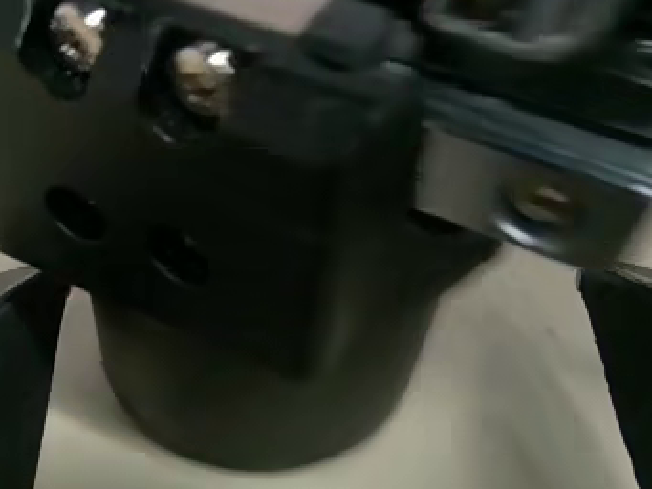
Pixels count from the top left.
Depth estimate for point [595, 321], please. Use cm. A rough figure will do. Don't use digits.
Ten centimetres.
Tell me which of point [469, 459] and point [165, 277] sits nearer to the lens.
Point [165, 277].
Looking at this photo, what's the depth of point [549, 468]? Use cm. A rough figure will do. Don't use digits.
Ten centimetres.
